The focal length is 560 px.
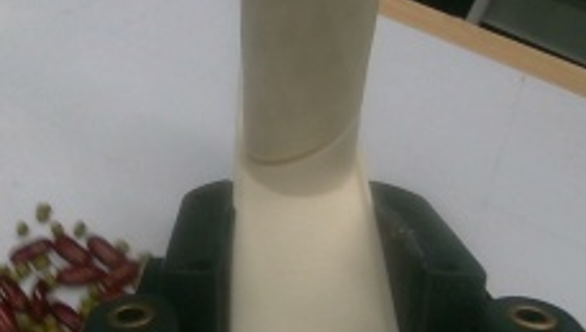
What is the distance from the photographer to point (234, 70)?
298 mm

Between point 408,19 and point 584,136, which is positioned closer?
point 584,136

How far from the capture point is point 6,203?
0.195m

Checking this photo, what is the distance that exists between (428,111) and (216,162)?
131 mm

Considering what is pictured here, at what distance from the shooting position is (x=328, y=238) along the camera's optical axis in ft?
0.310

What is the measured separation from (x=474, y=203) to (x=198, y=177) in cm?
12.6

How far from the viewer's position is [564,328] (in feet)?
0.229

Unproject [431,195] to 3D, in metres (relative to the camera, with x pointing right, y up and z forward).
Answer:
(0.062, -0.014, 0.255)

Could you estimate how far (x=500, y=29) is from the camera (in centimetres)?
159.5

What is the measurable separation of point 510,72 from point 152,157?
247 mm

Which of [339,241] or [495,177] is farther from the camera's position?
[495,177]

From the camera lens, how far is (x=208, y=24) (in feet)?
1.085

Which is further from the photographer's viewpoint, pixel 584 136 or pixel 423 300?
pixel 584 136

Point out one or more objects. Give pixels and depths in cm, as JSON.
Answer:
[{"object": "beans", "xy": [47, 289], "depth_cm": 16.9}]

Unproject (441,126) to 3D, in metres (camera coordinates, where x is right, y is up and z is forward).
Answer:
(0.078, 0.020, 0.302)

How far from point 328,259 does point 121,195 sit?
0.139m

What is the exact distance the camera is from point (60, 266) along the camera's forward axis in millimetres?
178

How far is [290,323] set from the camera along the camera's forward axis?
84 millimetres
